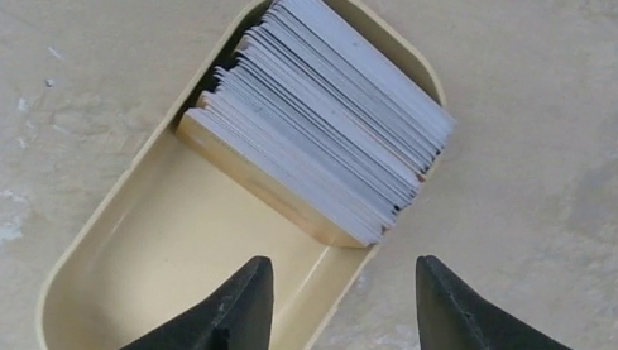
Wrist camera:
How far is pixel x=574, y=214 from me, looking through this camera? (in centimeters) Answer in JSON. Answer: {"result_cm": 29.8}
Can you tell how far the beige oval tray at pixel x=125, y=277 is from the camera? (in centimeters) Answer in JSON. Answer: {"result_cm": 25.3}
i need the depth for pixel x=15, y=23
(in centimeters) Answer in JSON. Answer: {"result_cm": 23.9}
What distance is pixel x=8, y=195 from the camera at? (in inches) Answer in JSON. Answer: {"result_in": 9.5}
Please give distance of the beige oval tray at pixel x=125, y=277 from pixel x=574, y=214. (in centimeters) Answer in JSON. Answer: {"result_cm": 23.8}
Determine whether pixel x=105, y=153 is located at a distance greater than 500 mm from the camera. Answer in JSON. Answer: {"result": false}
